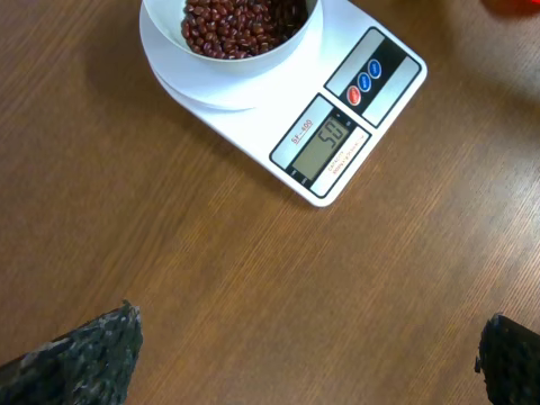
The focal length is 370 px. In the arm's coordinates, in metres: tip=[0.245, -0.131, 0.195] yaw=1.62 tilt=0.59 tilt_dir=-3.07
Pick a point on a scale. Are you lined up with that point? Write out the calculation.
Scale: at (339, 124)
Where the gripper would land: (319, 277)
Gap right in the image ≈ 0.014 m
Gap up in the image ≈ 0.123 m
Image right, in the arm's axes = (cos(yaw), sin(yaw)) = (cos(1.62), sin(1.62)) = (-0.049, 0.999)
Image up, in the arm's axes = (-sin(yaw), cos(yaw)) = (-0.999, -0.049)
Move = gap right * image right + gap up * image up = 0.014 * (-0.049, 0.999) + 0.123 * (-0.999, -0.049) = (-0.124, 0.008) m
Target = tip + move = (0.245, -0.131) + (-0.124, 0.008) = (0.121, -0.123) m
Distance to move = sqrt((-0.124)^2 + 0.008^2) = 0.124 m
Lined up (within 0.02 m)? 0.124 >= 0.02, so no
